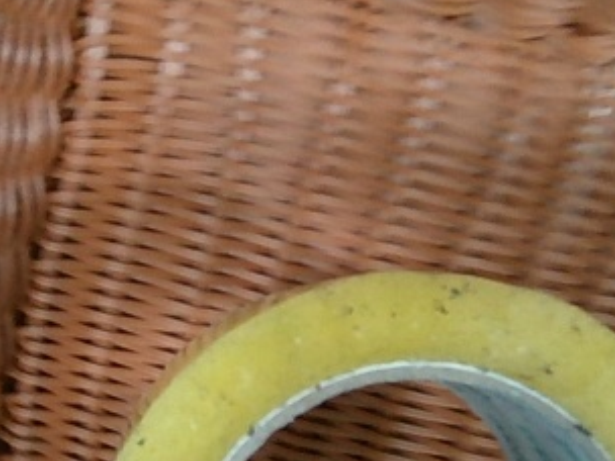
point (413, 67) camera distance ... 21.1 centimeters
point (65, 437) camera distance ... 22.5 centimeters
point (251, 362) camera distance ... 13.1 centimeters
point (189, 320) camera distance ... 22.1 centimeters
point (61, 55) camera distance ... 19.8 centimeters
